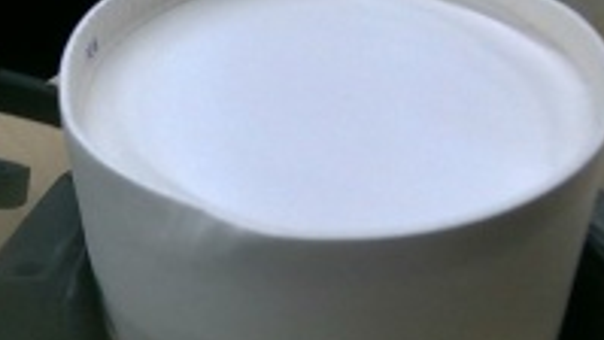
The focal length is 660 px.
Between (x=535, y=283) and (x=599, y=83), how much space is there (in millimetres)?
23

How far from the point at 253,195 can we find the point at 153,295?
13 millimetres

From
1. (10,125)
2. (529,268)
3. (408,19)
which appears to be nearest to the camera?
(529,268)

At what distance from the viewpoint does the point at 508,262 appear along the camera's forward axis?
59 mm

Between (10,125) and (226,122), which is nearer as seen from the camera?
(226,122)

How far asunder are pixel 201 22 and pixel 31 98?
0.288 metres

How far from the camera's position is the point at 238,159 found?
65mm

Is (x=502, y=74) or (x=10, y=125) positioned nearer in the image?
(x=502, y=74)

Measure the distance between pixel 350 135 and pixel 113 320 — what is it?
32 mm

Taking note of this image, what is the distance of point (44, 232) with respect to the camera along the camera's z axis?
0.077 meters

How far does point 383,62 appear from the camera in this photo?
0.076 m

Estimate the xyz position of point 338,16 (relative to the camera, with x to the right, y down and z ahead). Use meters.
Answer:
(0.004, -0.019, 0.083)

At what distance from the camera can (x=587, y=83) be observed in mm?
72

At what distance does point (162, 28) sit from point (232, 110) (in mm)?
18

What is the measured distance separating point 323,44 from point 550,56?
26 mm

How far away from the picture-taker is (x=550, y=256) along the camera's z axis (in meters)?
0.063

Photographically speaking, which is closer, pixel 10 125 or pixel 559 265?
pixel 559 265

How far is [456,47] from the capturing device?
0.257ft

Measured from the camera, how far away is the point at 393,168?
0.212 ft

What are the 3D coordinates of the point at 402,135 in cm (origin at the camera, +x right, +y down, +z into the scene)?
(1.0, -0.4, 6.8)

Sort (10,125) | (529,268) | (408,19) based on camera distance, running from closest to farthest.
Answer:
(529,268) < (408,19) < (10,125)

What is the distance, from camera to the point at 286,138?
0.067m

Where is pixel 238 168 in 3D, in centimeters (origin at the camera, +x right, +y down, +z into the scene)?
(-0.6, 0.0, 6.4)
